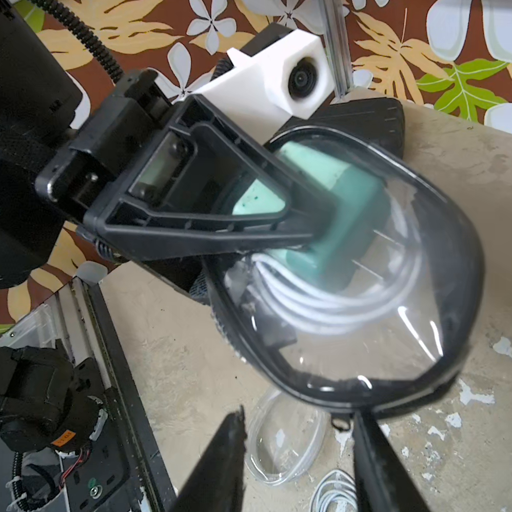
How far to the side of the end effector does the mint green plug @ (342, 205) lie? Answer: right 1.5 cm
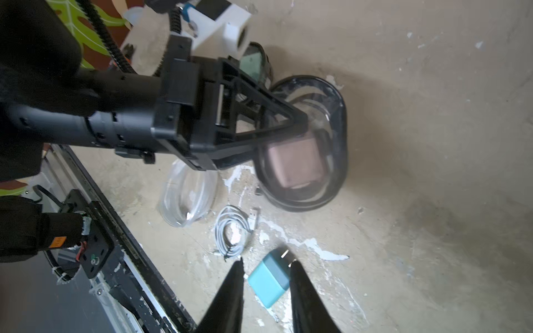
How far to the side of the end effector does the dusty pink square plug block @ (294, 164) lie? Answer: right 2.2 cm
